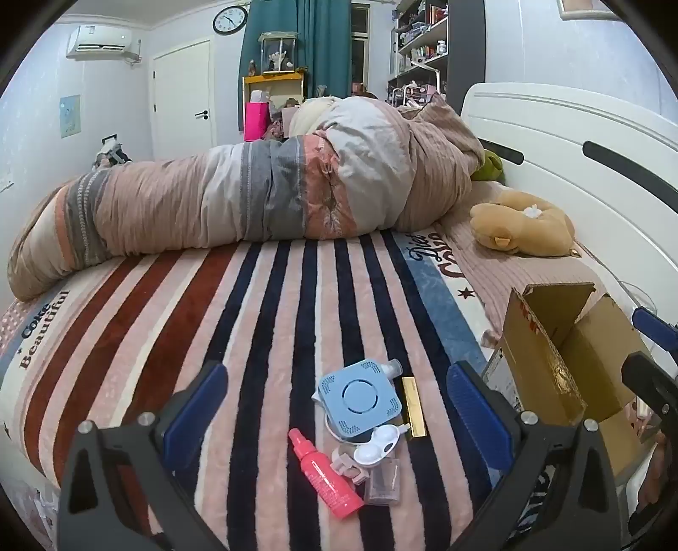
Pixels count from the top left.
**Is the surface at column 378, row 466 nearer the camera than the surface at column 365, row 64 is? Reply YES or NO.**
YES

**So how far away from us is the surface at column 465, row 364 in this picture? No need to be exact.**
Approximately 10 centimeters

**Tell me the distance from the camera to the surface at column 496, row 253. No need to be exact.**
Approximately 50 centimeters

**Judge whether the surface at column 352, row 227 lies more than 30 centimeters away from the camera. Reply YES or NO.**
YES

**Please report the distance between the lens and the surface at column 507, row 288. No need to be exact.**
Approximately 41 centimeters

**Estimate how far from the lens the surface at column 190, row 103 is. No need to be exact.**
Approximately 211 centimeters

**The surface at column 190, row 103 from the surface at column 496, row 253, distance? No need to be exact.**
Approximately 335 centimeters

